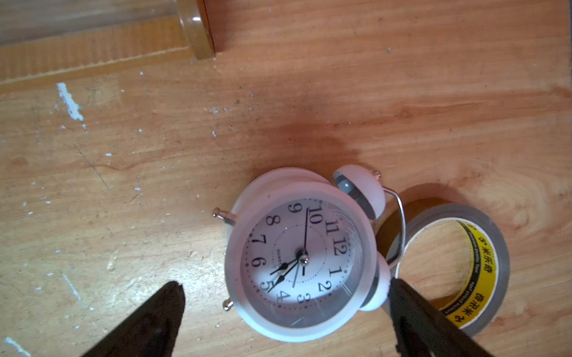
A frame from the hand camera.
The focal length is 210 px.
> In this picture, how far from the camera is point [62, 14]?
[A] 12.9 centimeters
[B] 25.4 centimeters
[A] 12.9 centimeters
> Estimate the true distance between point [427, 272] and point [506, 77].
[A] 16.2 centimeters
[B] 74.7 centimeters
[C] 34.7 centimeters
[A] 16.2 centimeters
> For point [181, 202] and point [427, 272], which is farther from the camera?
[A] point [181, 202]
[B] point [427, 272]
[B] point [427, 272]
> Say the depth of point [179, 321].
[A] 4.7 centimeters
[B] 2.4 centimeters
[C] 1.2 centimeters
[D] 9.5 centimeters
[D] 9.5 centimeters
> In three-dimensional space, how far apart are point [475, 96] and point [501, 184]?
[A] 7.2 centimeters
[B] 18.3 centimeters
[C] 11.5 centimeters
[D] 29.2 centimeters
[A] 7.2 centimeters
